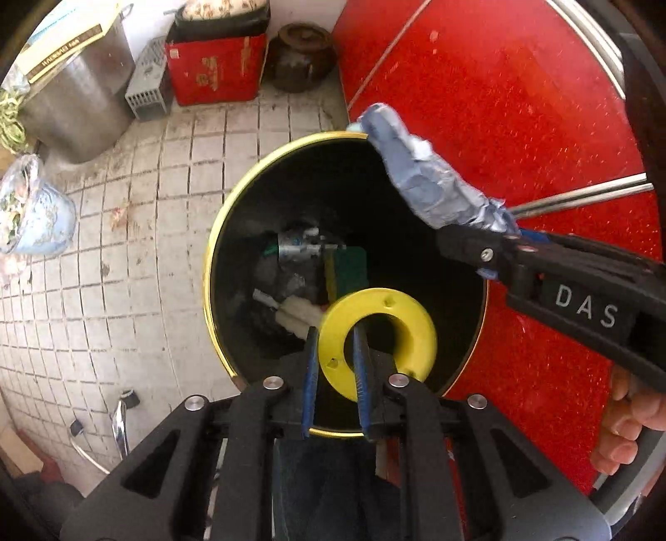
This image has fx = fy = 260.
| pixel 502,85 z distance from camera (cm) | 18.9 |
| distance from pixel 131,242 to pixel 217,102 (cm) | 48.4 |
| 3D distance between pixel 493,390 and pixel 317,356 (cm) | 29.9 |
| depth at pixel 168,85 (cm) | 47.1 |
